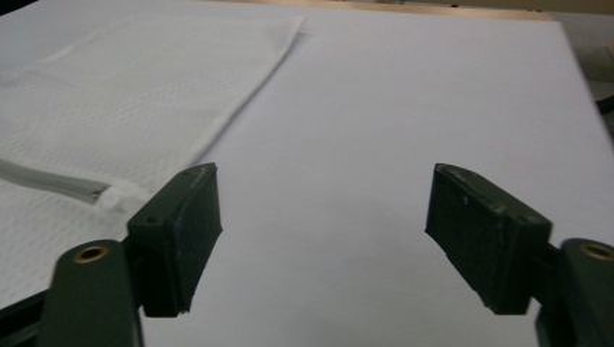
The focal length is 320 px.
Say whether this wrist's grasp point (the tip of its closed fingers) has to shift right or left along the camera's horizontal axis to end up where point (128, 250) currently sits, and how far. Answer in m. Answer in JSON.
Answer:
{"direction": "left", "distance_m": 0.047}

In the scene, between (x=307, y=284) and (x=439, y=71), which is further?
(x=439, y=71)

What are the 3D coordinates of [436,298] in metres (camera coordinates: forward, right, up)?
(0.152, 0.063, -0.061)

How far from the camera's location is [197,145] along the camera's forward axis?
249 millimetres

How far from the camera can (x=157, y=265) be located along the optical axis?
68 millimetres

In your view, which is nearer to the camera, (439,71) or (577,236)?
(577,236)

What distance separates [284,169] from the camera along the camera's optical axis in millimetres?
222

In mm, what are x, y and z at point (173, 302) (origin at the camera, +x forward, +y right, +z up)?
(70, -30, -29)

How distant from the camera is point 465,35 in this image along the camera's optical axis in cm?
34.3

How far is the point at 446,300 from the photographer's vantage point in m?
0.15

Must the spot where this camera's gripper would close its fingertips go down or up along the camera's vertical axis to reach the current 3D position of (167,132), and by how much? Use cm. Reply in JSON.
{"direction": "up", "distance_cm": 4.1}

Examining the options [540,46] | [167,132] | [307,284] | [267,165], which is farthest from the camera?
[540,46]

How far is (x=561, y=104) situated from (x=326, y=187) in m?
0.20

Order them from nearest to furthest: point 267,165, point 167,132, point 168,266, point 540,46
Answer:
point 168,266 < point 267,165 < point 167,132 < point 540,46

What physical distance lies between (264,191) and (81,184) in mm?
136

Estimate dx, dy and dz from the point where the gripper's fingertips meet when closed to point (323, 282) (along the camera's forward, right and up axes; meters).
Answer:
(0.049, 0.000, -0.050)

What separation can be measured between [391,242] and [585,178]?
133mm

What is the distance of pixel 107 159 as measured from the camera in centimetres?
24.6

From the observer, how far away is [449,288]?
154 millimetres

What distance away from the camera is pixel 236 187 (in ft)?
0.70

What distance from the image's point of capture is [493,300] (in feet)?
0.24

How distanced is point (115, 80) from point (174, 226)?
13.64 inches

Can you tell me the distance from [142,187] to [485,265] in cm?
21.6

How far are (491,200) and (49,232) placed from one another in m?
0.24

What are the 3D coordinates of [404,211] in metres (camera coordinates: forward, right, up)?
(0.189, 0.059, -0.023)

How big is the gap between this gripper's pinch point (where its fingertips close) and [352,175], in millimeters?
103

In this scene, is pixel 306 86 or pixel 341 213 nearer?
pixel 341 213
